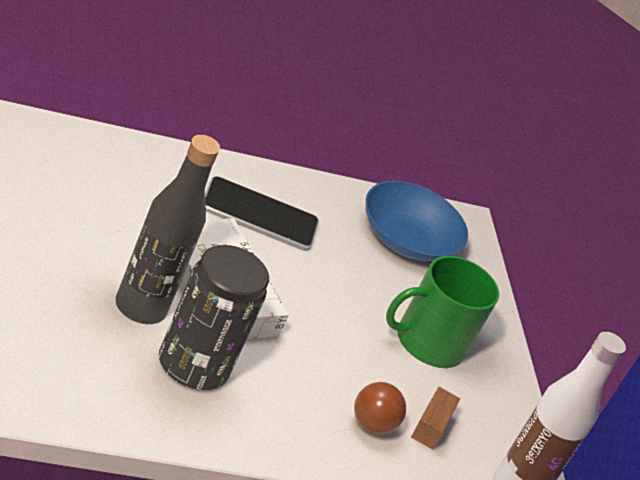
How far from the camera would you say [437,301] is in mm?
1891

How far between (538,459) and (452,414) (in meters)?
0.121

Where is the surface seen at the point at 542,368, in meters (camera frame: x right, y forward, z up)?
(0.415, 3.130, -0.239)

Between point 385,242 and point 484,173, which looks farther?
point 484,173

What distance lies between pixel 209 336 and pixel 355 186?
1.618ft

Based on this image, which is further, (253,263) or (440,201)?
(440,201)

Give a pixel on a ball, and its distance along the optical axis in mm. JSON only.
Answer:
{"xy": [380, 408], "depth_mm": 1781}

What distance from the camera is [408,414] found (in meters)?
1.862

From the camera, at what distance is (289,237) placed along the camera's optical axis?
6.596 ft

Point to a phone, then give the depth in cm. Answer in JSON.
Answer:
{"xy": [261, 213], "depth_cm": 202.6}

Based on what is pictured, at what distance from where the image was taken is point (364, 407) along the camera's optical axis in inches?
70.37

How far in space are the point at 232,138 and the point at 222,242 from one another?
1432mm

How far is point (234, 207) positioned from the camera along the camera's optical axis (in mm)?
2016

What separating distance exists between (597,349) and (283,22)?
2150mm

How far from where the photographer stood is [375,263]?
2046 millimetres

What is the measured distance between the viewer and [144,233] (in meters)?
1.762

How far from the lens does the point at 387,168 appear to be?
344.3cm

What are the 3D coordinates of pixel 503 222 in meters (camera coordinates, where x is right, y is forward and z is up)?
(0.376, 3.446, 0.036)

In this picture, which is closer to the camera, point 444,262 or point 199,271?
point 199,271
